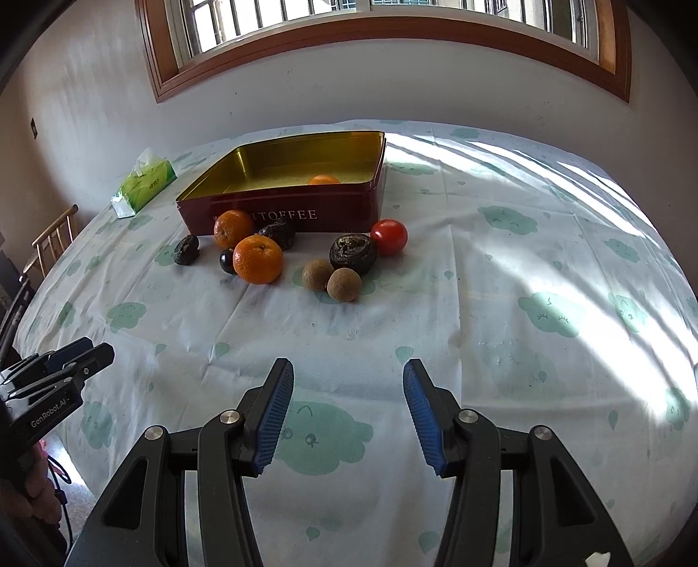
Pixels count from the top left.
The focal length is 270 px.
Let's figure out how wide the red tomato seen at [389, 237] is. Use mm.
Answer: It measures about 28 millimeters.
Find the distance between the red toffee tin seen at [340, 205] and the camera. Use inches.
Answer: 9.0 inches or so.
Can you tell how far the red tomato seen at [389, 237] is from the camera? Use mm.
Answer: About 209 millimeters.
